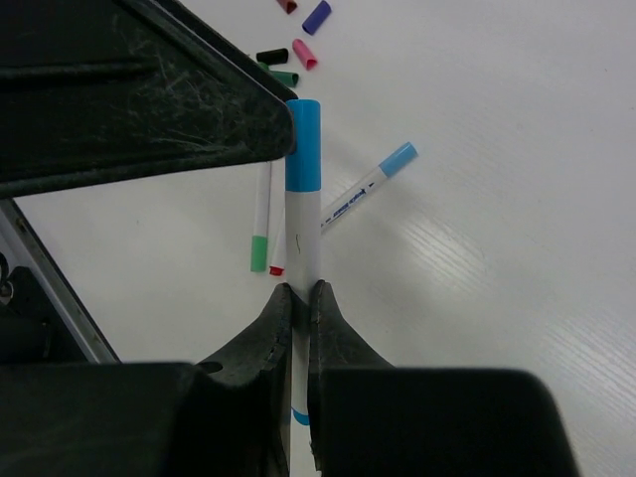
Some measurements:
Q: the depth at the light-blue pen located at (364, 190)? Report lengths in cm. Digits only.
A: 31.2
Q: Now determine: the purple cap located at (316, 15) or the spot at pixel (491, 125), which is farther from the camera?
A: purple cap located at (316, 15)
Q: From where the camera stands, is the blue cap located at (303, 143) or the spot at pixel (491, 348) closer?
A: blue cap located at (303, 143)
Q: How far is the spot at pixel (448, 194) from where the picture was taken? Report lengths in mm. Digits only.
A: 291
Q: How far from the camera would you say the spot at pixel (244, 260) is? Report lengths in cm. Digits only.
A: 34.7
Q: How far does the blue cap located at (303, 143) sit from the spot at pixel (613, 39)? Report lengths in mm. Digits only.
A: 272
